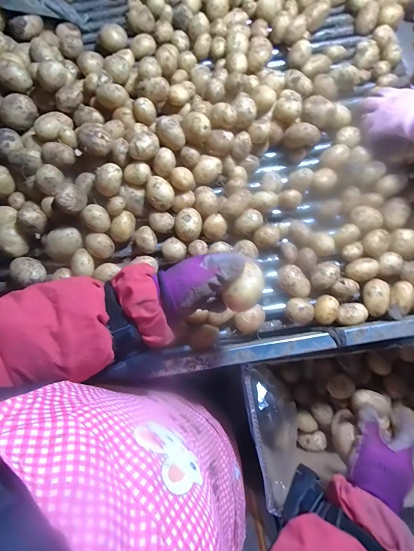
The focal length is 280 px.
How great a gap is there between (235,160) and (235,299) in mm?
336

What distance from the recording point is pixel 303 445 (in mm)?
639

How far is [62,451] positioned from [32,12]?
823mm

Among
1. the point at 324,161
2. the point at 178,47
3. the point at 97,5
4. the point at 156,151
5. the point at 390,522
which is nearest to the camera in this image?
the point at 390,522

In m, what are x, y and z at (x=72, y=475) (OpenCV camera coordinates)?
(-0.074, 0.110, 0.152)

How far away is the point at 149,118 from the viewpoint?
1.696 feet

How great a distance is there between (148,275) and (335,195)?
41.3 cm

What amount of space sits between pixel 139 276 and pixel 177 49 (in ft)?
1.87

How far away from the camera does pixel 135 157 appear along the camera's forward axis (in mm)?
479

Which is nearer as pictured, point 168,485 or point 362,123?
point 168,485

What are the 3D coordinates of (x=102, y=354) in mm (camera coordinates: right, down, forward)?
(-116, 87, 305)

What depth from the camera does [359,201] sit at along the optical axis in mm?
523

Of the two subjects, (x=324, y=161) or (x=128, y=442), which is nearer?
(x=128, y=442)

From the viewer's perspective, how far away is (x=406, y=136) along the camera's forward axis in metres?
0.47

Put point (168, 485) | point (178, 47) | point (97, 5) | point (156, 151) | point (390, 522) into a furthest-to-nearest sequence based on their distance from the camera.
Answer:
point (97, 5), point (178, 47), point (156, 151), point (390, 522), point (168, 485)

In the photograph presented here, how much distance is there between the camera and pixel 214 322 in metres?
0.48

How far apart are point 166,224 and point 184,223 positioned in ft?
0.13

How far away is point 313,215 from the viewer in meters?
0.55

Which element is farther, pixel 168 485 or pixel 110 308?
pixel 110 308

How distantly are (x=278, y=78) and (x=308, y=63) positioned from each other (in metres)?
0.10

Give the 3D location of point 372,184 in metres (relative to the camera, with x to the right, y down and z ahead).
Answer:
(0.322, -0.178, 0.539)

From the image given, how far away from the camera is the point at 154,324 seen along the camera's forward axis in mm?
321

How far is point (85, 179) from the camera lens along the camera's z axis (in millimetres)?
496
